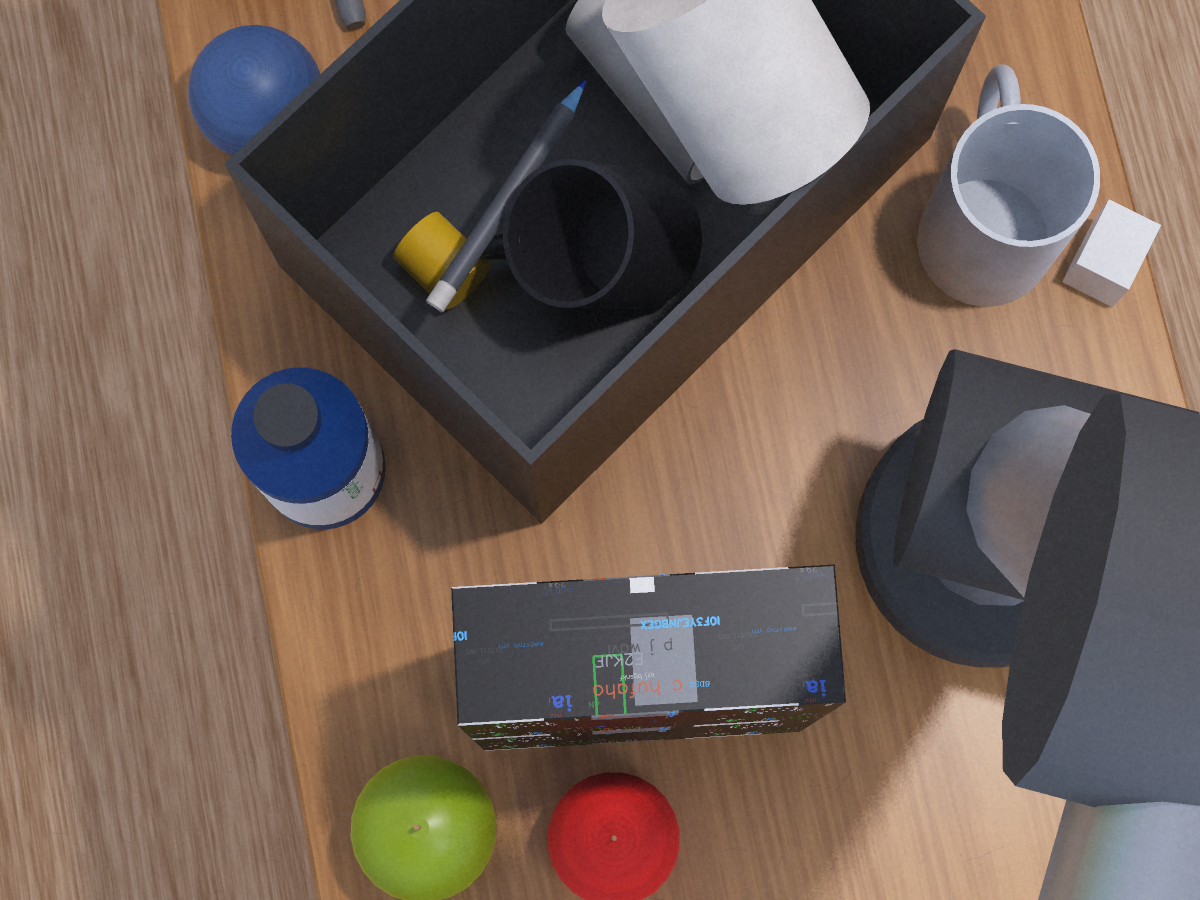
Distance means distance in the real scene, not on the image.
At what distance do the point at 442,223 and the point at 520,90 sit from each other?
0.098 metres

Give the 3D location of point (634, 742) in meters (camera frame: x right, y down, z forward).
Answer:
(0.018, 0.151, 1.089)

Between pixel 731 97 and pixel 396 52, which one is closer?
pixel 731 97

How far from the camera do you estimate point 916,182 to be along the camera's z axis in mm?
1146

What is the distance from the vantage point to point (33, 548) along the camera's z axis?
1736 mm

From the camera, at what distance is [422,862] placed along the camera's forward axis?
3.330 feet

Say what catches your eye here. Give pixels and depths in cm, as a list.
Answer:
- box (647, 657): 88.7 cm
- cylinder (436, 255): 110.0 cm

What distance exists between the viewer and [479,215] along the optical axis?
3.740 feet

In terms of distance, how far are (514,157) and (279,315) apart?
0.503 ft

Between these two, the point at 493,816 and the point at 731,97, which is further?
the point at 493,816

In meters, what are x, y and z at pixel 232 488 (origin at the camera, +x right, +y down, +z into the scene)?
(-0.304, 0.032, 1.746)

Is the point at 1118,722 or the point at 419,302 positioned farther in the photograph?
the point at 419,302

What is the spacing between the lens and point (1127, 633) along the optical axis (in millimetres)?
486

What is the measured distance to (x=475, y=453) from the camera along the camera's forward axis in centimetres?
109.5

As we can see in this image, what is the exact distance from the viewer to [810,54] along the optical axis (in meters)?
0.942

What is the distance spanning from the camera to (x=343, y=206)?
1.129 m

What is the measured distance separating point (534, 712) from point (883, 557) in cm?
26.1

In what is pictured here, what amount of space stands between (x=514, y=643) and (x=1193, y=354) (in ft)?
3.412
